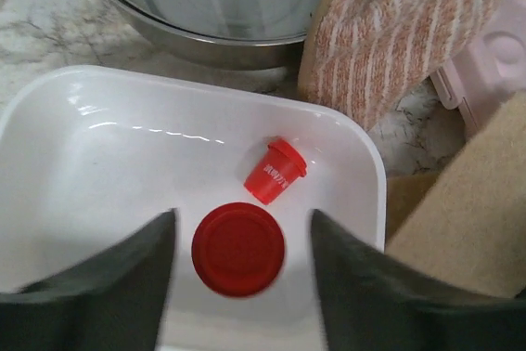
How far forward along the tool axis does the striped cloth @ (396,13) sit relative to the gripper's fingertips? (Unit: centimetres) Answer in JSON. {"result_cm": 12.8}
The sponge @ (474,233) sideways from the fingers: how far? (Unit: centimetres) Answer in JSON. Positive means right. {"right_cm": 16.2}
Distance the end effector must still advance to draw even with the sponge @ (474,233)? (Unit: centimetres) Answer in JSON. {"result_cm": 4.9}
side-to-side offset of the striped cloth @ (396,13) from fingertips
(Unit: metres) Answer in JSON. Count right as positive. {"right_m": 0.092}
